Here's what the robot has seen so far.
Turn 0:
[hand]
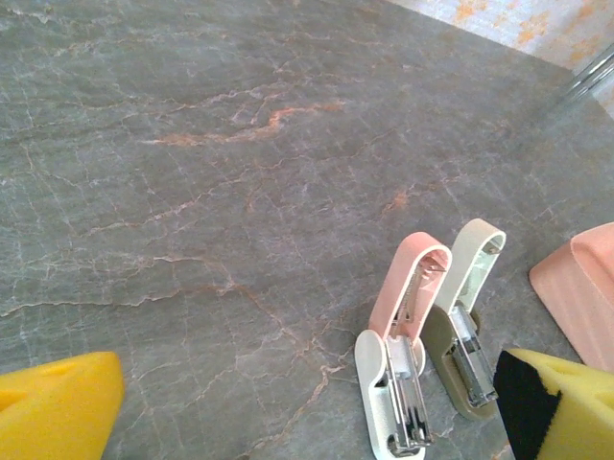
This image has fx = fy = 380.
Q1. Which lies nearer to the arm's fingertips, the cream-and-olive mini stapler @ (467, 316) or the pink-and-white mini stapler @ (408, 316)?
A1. Between the pink-and-white mini stapler @ (408, 316) and the cream-and-olive mini stapler @ (467, 316), the end-of-arm tool is nearest to the pink-and-white mini stapler.

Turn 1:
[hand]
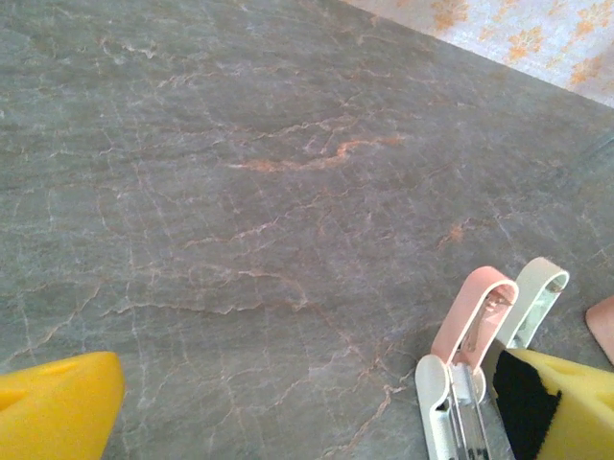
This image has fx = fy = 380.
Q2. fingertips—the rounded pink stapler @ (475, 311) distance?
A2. The gap between the jaw tips and the rounded pink stapler @ (475, 311) is about 127 mm.

